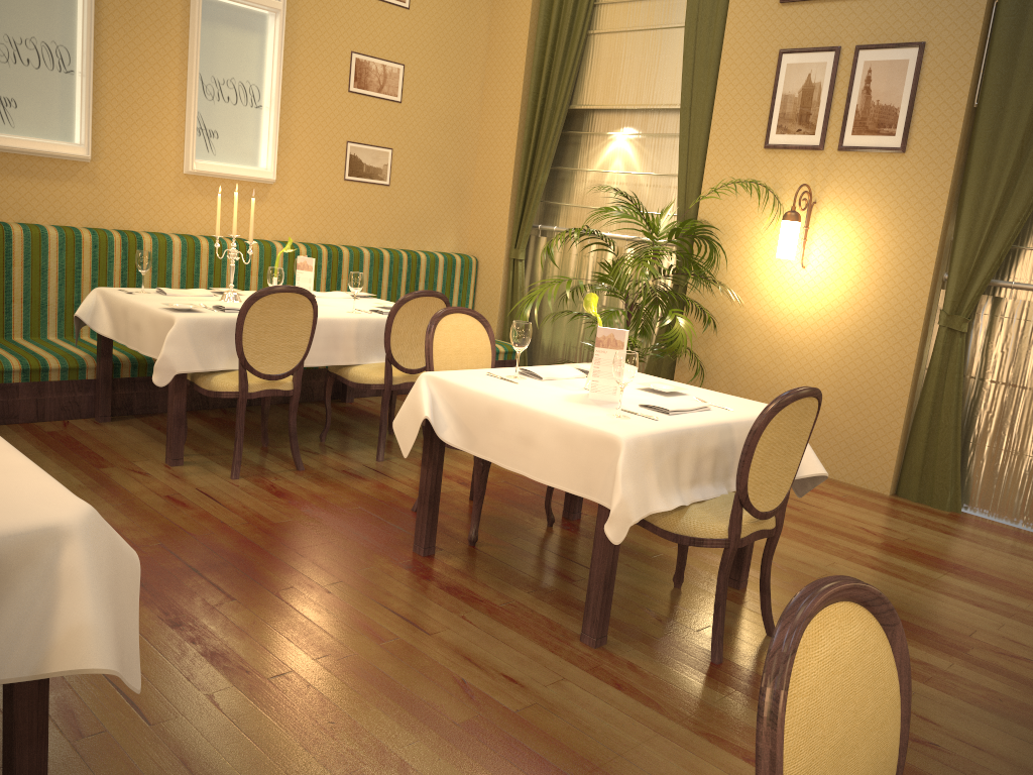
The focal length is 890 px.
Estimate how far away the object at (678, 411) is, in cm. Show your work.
Opposite edges: (639, 406), (709, 407)
True span ≈ 26.5 cm
Span in pixels = √((709 − 639)² + (407 − 406)²) = 70 px
Depth = focal length × true span ÷ span in pixels = 890 × 26.5 ÷ 70 = 336.9 cm
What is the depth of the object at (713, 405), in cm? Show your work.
Opposite edges: (694, 398), (732, 410)
True span ≈ 15.5 cm
Span in pixels = √((732 − 694)² + (410 − 398)²) = 40 px
Depth = focal length × true span ÷ span in pixels = 890 × 15.5 ÷ 40 = 344.9 cm
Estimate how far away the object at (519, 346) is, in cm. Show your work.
Opposite edges: (521, 321), (517, 377)
True span ≈ 22.5 cm
Span in pixels = √((521 − 517)² + (377 − 321)²) = 56 px
Depth = focal length × true span ÷ span in pixels = 890 × 22.5 ÷ 56 = 357.6 cm
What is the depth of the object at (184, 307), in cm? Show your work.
Opposite edges: (163, 306), (201, 309)
True span ≈ 18.7 cm
Span in pixels = √((201 − 163)² + (309 − 306)²) = 38 px
Depth = focal length × true span ÷ span in pixels = 890 × 18.7 ÷ 38 = 438.0 cm
